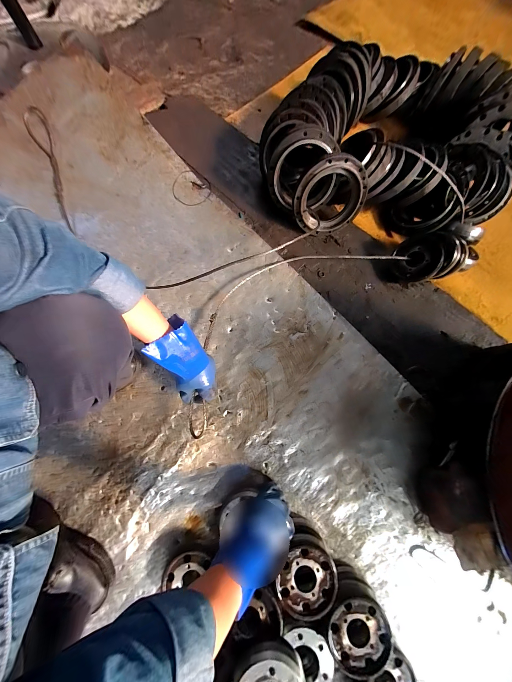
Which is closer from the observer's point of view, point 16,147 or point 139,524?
point 139,524

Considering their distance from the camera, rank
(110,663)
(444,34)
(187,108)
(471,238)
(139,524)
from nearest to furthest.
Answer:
1. (110,663)
2. (139,524)
3. (471,238)
4. (187,108)
5. (444,34)

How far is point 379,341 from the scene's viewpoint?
632mm

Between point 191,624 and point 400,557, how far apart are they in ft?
1.640

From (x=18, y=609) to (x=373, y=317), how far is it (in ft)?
2.458

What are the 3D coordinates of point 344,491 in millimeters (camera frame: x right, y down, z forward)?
(206, 352, 528)

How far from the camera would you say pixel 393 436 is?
1.826 ft

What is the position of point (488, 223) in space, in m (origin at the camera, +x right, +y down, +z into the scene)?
(0.768, -0.389, 0.746)

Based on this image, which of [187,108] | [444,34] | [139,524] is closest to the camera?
[139,524]

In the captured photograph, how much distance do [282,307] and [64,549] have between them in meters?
0.701

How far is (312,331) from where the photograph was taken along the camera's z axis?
0.610 meters

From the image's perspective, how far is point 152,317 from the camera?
0.390m

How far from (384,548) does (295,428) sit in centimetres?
31.2

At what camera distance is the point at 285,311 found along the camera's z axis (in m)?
0.623

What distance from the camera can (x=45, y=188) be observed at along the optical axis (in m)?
0.649

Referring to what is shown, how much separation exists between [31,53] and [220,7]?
0.803 metres

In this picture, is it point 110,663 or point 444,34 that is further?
point 444,34

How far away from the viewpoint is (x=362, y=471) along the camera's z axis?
0.538 m

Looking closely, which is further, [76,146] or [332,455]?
[76,146]

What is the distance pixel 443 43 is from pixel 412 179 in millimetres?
872

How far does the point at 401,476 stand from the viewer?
0.534 metres

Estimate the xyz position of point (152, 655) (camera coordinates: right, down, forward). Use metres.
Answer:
(-0.096, 0.292, 0.209)

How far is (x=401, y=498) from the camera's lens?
52.4cm
